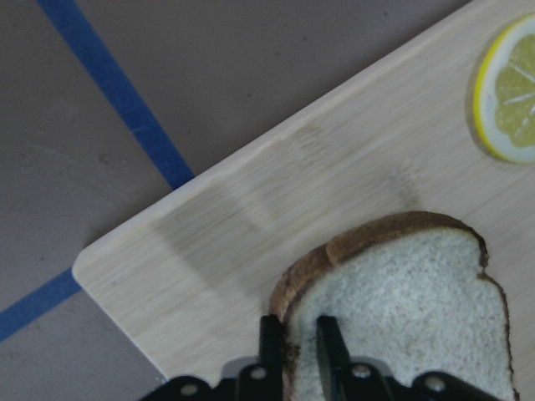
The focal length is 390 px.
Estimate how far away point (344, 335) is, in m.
0.148
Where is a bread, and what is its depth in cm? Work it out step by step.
Position in the image: (411, 296)
Endpoints: (270, 306), (506, 305)
Apparent size = sqrt((506 - 270)**2 + (306 - 305)**2) = 236 px
Actual size ~ 9.8 cm
Depth = focal length * actual size / apparent size = 390 * 9.8 / 236 = 16.2 cm
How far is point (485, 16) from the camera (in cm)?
14.3
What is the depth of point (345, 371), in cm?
11.3
